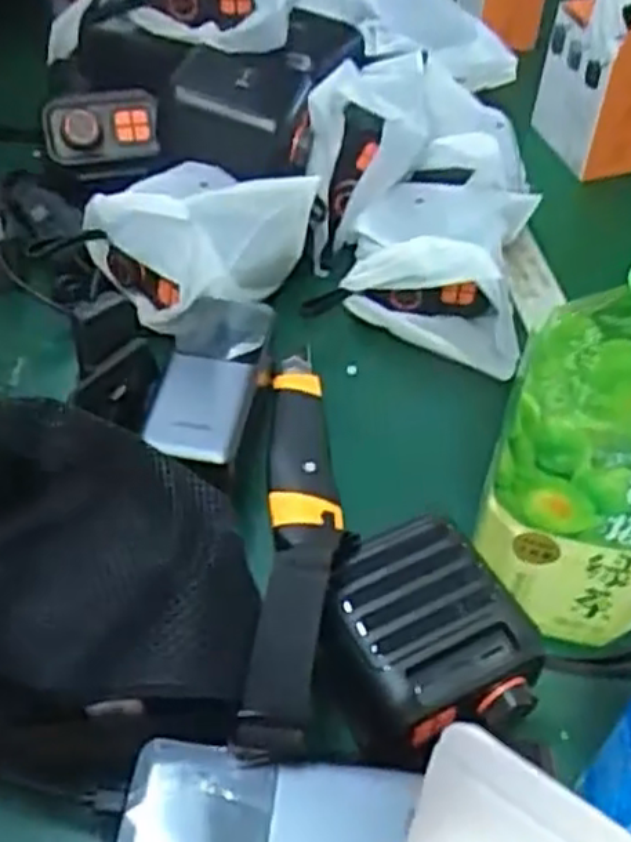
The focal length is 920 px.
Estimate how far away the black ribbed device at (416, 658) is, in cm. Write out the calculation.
Edge pixels: (378, 534), (496, 729)
Actual size ≈ 10.7 cm
Size in pixels = √((496 − 378)² + (729 − 534)²) = 228 px
Depth = focal length × actual size ÷ size in pixels = 920 × 10.7 ÷ 228 = 43.2 cm
